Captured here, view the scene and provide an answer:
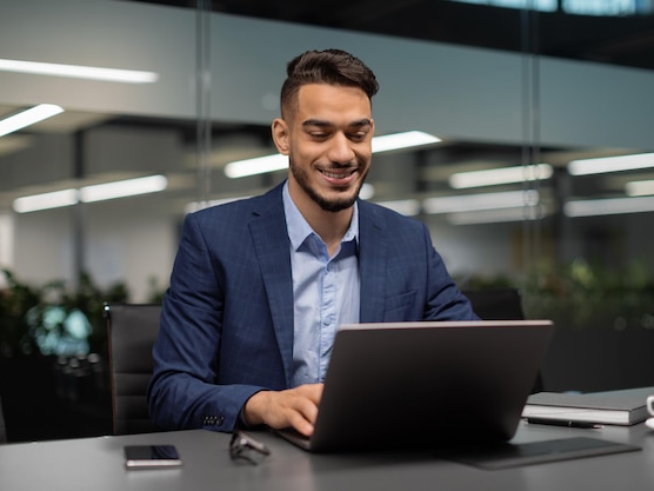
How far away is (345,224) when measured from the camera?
2361 mm

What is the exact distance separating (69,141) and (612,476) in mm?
3451

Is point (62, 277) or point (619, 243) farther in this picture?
point (619, 243)

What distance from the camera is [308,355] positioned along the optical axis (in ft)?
7.36

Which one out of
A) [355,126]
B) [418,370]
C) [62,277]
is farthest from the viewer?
[62,277]

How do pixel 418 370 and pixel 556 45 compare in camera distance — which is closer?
pixel 418 370

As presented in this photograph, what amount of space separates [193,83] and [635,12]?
287cm

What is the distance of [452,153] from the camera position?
17.6 feet

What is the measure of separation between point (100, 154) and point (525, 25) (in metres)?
2.72

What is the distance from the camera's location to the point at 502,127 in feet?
18.1

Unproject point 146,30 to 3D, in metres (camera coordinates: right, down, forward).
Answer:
(-0.87, -1.04, 4.51)

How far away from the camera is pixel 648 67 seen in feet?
18.8

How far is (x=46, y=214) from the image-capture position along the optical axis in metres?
4.31

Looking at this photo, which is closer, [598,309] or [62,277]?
[62,277]

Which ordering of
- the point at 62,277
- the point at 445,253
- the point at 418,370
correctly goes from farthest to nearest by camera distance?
the point at 445,253 > the point at 62,277 > the point at 418,370

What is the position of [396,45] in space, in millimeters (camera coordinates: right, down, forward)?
(392, -1119, 5203)

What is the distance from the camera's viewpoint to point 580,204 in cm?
574

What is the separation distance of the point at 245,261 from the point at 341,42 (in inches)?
119

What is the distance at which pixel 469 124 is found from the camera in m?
5.39

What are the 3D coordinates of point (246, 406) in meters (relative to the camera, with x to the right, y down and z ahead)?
(-0.15, 0.30, 1.76)

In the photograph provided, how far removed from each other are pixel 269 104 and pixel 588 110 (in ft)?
6.91

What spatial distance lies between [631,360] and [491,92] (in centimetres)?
188

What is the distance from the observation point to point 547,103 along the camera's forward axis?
5610 mm
